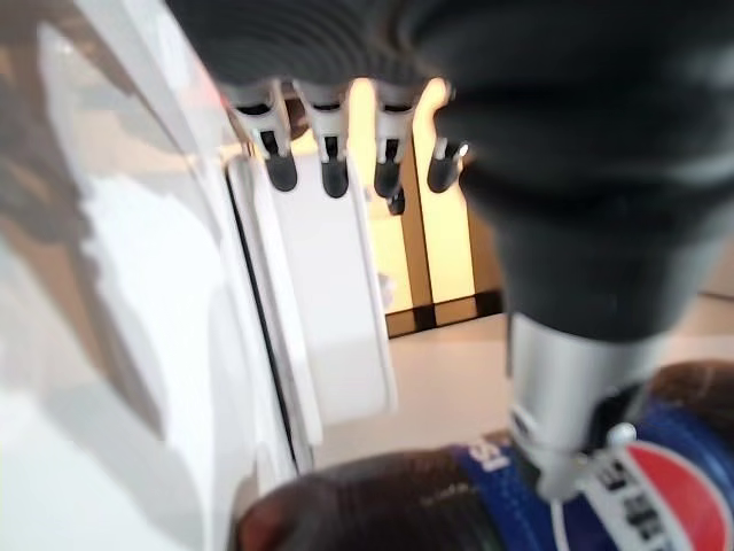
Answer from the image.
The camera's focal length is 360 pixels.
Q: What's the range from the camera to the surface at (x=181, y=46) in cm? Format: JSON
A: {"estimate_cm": 24.1}
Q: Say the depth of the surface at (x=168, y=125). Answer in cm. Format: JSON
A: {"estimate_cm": 15.7}
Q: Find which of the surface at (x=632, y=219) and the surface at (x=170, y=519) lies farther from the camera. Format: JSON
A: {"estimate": "surface at (x=170, y=519)"}
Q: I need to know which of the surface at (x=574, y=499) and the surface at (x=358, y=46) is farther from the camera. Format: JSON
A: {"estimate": "surface at (x=574, y=499)"}
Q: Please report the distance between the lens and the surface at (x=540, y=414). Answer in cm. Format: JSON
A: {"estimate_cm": 7.6}
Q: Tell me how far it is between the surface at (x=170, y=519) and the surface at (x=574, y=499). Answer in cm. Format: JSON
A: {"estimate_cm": 9.9}
